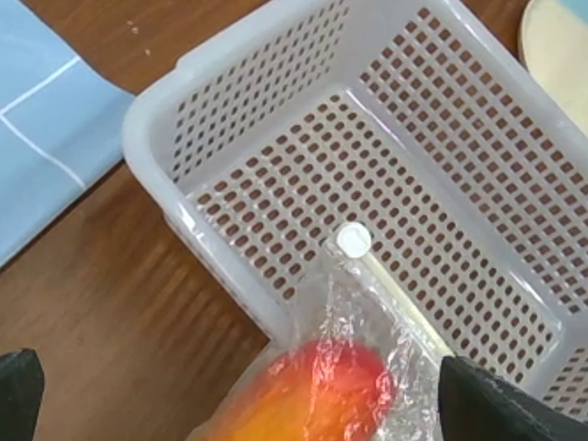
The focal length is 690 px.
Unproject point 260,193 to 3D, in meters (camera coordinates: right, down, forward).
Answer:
(-0.024, -0.019, 0.484)

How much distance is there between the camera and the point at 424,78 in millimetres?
510

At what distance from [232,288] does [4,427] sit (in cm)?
22.3

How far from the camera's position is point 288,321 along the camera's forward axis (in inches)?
13.01

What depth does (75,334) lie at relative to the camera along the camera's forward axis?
40.7cm

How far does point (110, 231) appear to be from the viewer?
439mm

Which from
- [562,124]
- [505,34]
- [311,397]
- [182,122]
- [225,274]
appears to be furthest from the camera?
[505,34]

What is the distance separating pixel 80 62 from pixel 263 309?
9.39 inches

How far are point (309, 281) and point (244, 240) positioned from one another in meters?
0.16

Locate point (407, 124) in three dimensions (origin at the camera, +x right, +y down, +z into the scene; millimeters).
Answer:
(87, -74, 538)

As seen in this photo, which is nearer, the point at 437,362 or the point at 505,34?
the point at 437,362

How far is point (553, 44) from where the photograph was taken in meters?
0.66

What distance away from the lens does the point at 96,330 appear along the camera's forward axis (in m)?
0.41

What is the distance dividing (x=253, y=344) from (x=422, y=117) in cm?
22.0

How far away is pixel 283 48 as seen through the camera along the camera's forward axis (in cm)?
44.4

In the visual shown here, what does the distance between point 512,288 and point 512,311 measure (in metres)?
0.02

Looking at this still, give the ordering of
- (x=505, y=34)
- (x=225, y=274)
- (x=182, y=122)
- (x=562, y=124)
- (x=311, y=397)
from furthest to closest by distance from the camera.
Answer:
(x=505, y=34)
(x=562, y=124)
(x=182, y=122)
(x=225, y=274)
(x=311, y=397)

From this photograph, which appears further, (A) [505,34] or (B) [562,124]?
(A) [505,34]

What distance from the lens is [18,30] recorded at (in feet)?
1.52

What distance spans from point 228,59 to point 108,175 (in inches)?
4.72

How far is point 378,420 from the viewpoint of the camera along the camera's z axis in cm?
31.0

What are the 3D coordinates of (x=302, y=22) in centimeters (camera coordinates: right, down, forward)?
(0.5, -12.4, 43.8)

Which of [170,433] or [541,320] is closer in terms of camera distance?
[170,433]
